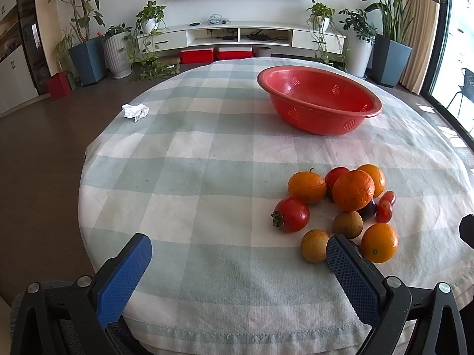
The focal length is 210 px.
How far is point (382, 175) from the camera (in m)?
0.193
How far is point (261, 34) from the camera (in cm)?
185.8
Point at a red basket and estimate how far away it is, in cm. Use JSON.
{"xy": [309, 111], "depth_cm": 23.9}
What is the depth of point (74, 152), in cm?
111.8
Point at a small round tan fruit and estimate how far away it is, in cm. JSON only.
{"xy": [314, 240], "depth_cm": 15.7}
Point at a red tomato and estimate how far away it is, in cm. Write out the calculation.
Location: (291, 215)
Opposite edges: (283, 230), (299, 200)
Span in pixels = √((299 − 283)² + (230 − 200)²) = 34 px
True span ≈ 2.9 cm
Distance from the camera = focal length × true span / span in pixels = 210 × 2.9 / 34 = 17.9 cm
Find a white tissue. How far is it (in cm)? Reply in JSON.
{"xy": [138, 111], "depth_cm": 31.2}
